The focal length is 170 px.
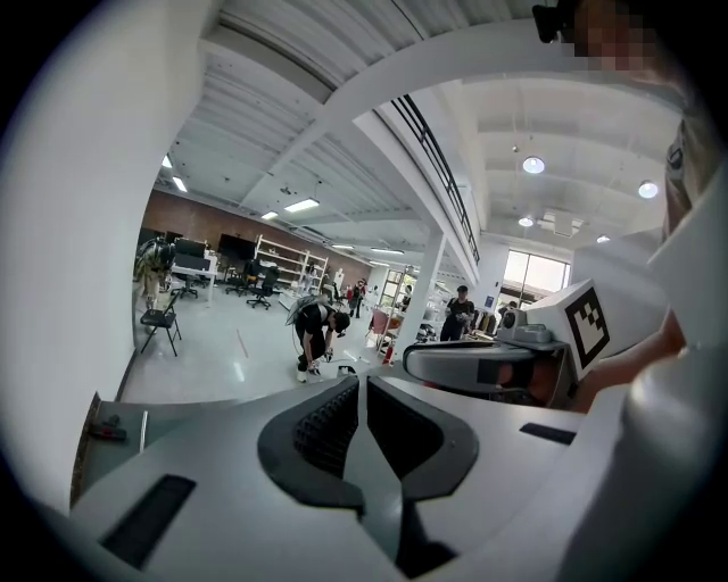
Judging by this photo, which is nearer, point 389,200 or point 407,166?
point 407,166

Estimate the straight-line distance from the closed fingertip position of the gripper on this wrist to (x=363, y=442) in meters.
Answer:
1.46

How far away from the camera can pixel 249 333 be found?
278.5 cm

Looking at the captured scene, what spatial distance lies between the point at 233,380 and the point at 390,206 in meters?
3.65

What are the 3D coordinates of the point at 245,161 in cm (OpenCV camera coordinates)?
(-204.6, -228.1, 218.6)

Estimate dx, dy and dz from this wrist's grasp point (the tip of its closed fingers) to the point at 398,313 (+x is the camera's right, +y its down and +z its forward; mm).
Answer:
(723, 358, 3412)

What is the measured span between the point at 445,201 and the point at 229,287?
6571 mm

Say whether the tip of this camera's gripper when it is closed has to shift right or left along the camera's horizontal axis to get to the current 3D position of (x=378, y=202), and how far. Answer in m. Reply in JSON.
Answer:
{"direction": "right", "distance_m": 0.271}

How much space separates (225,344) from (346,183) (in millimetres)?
3239

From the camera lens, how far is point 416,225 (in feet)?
11.85

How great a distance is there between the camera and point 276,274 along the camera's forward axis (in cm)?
465.4

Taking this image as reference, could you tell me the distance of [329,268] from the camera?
5.98m

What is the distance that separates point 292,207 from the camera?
3.17 meters

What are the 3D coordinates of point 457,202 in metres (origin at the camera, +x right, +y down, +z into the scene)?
(2.268, -2.188, 3.559)

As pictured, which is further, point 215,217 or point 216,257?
point 215,217

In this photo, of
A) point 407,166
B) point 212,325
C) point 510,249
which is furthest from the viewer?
point 510,249

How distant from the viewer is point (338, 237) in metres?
5.78

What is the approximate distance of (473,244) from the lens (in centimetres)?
553.0

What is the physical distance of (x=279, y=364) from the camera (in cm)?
225.8

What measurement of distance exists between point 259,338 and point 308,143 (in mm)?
3048

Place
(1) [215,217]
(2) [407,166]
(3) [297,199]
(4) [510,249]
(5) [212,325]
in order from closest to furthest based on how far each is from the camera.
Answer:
(2) [407,166]
(5) [212,325]
(3) [297,199]
(1) [215,217]
(4) [510,249]

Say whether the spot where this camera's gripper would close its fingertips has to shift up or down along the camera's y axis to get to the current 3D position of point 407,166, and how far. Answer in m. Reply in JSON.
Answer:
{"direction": "up", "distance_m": 1.497}

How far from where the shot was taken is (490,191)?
4.97 m

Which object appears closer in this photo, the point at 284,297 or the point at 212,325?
the point at 212,325

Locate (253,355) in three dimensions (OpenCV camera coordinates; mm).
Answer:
(-1632, 915, 2211)

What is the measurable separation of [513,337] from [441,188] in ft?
9.03

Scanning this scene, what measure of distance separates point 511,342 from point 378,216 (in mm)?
3640
